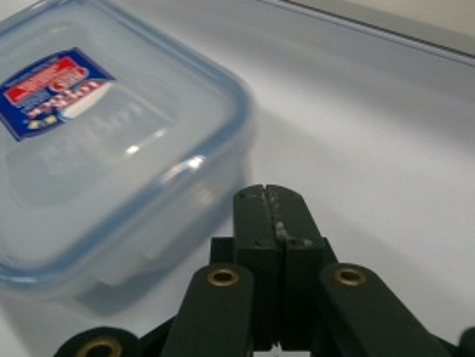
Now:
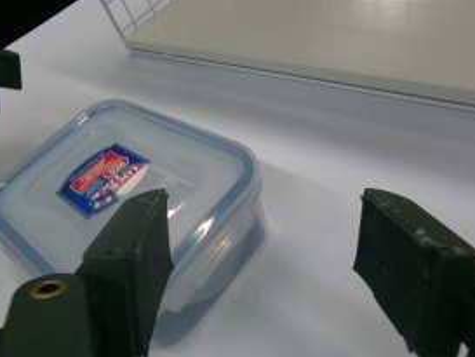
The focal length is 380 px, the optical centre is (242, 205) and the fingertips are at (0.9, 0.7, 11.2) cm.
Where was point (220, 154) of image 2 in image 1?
[208, 85]
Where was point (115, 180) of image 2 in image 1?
[65, 95]
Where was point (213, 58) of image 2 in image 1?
out of view
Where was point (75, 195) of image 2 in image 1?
[9, 107]
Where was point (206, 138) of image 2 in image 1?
[194, 61]
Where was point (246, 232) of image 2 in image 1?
[224, 192]
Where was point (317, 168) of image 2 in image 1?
[330, 125]
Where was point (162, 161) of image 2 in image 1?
[132, 81]
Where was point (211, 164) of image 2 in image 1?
[194, 96]
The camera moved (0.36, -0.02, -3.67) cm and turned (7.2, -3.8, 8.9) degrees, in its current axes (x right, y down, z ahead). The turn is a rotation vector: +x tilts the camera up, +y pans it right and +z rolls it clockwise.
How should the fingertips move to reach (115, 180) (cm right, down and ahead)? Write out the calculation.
In image 1: (65, 95)
Lens distortion: small
Without the rotation = (65, 95) rotated by (-7.2, 3.8, -8.9) degrees = (88, 172)
Shift in x = 88 - 115 = -27 px
Pixels from centre = 88 - 242 = -154 px
Depth = (focal length * move right - pixels from centre * move ahead) / shift = (380 * 0.36 - (-154) * (-3.67)) / (-27) = (136.8 - 565.18) / (-27) = -428.38 / (-27) = 15.9 cm
Right of the camera = (x - centre x) * depth / focal length = (115 - 242) * 15.9 / 380 = -5.3 cm
Down from the camera = (y - centre y) * depth / focal length = (180 - 205) * 15.9 / 380 = -1.0 cm
From the fingertips = (right, down, depth) - fingertips = (-5.3, -1.0, 15.9) - (0.9, 0.7, 11.2) = (-6.2, -1.7, 4.7) cm
Is that point where the fingertips would close? no
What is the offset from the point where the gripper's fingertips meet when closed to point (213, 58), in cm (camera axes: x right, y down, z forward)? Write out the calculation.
In image 1: out of view, so can't triangulate
Depth by eye ~ 30.0 cm
Right of the camera = (x - centre x) * depth / focal length = (213 - 242) * 30.0 / 380 = -2.3 cm
Down from the camera = (y - centre y) * depth / focal length = (58 - 205) * 30.0 / 380 = -11.6 cm
From the fingertips = (right, down, depth) - fingertips = (-2.3, -11.6, 30.0) - (0.9, 0.7, 11.2) = (-3.2, -12.3, 18.8) cm
Is that point where the fingertips would close? no
